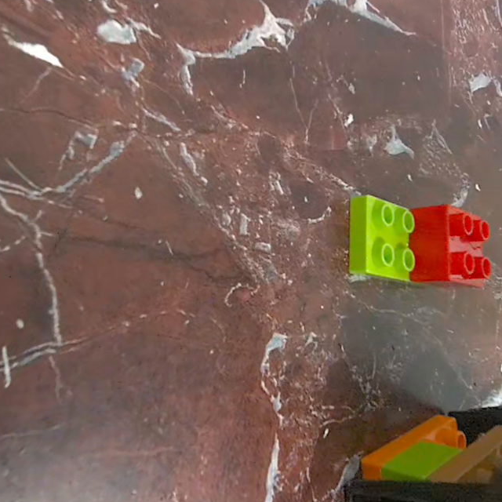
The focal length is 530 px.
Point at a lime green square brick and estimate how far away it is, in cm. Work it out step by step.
Pixel: (380, 222)
Opposite edges: (382, 276), (383, 200)
Size in pixels = √((383 − 382)² + (276 − 200)²) = 76 px
Physical size ≈ 3.0 cm
Distance from the camera = focal length × physical size / size in pixels = 530 × 3.0 / 76 = 20.9 cm
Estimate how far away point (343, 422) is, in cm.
21.3
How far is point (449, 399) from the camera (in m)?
0.27
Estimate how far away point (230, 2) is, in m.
0.20
